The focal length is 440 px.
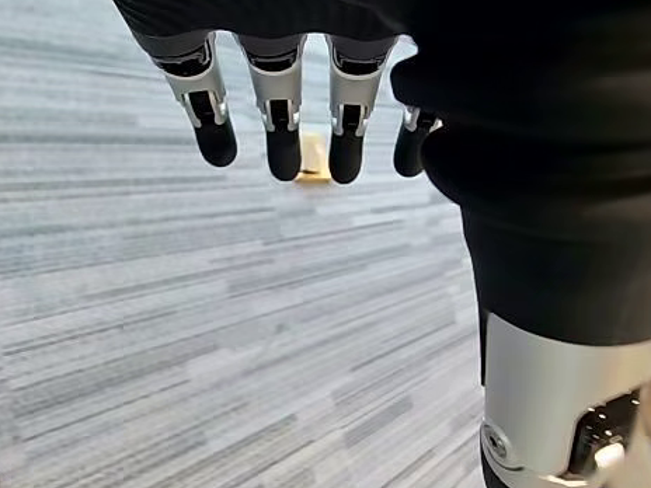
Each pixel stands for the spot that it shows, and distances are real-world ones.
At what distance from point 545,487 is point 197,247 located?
2.335ft

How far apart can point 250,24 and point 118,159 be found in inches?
26.93

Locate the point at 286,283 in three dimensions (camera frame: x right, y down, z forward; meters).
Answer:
(-0.074, 0.078, 0.843)

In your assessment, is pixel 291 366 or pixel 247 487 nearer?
pixel 247 487

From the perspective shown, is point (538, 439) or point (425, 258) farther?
point (425, 258)

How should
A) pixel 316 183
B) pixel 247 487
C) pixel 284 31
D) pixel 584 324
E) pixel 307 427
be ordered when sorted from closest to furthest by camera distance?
1. pixel 584 324
2. pixel 284 31
3. pixel 247 487
4. pixel 307 427
5. pixel 316 183

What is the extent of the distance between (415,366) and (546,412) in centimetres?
101.4

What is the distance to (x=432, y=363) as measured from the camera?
1.07 meters

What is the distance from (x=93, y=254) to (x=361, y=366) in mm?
557

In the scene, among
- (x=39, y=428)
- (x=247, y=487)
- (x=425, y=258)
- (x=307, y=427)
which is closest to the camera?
(x=39, y=428)

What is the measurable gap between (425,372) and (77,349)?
0.76 meters

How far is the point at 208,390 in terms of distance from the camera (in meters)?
0.68

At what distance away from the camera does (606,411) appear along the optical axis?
61 mm

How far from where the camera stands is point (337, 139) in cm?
17.6

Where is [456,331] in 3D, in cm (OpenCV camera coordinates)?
(35.0, 23.5, 117.3)

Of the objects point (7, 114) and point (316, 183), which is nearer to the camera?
point (7, 114)

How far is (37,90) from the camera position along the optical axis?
63.7cm

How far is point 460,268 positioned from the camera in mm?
1265

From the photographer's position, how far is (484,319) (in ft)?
0.23

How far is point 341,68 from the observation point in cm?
14.2

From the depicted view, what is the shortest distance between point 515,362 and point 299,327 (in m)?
0.79

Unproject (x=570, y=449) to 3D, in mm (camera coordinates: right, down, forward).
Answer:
(36, 31, 66)

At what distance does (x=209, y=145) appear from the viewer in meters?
0.17
